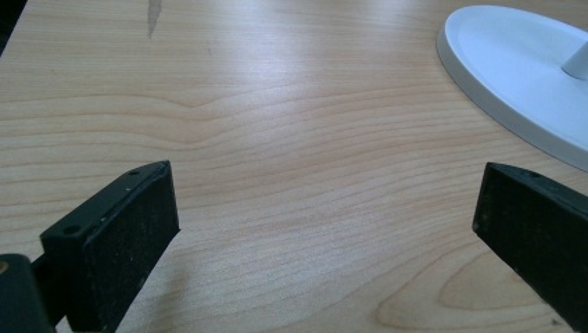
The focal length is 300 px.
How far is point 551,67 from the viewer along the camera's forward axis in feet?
0.763

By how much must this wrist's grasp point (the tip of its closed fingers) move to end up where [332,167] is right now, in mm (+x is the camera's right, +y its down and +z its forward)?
(9, -2, 34)

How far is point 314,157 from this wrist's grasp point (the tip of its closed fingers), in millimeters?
37

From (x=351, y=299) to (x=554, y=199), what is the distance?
0.070m

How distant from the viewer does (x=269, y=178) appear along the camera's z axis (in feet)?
0.445

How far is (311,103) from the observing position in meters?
0.172

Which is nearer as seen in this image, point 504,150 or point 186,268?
point 186,268

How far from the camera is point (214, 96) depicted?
162 millimetres

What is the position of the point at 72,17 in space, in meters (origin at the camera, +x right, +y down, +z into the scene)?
(-0.137, -0.092, 0.185)

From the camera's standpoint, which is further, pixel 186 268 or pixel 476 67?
pixel 476 67

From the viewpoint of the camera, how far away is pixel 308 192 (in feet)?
0.441

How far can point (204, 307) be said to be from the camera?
3.91 inches

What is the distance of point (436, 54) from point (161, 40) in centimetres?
20.0

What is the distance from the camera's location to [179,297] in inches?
3.94

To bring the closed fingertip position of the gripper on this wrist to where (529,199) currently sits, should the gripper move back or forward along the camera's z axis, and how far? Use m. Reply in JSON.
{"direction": "back", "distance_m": 0.039}

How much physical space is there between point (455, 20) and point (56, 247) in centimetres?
30.3

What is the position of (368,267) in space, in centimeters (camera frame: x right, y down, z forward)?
(2.9, 3.9, 11.8)

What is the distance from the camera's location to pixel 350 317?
4.14 inches

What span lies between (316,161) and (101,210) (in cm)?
10.0

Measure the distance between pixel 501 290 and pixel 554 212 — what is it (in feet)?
0.237

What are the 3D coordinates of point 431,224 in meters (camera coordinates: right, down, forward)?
(0.062, 0.026, 0.135)

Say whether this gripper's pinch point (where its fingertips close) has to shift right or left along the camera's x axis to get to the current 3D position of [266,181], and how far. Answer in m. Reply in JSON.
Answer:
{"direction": "left", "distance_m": 0.022}

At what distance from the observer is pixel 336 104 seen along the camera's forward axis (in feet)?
0.575

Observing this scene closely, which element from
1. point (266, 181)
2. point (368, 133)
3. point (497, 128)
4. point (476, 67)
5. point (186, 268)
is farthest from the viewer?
point (476, 67)

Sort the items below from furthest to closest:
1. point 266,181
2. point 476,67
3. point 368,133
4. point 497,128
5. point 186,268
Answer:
point 476,67 → point 497,128 → point 368,133 → point 266,181 → point 186,268

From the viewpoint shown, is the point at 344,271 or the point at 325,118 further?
the point at 325,118
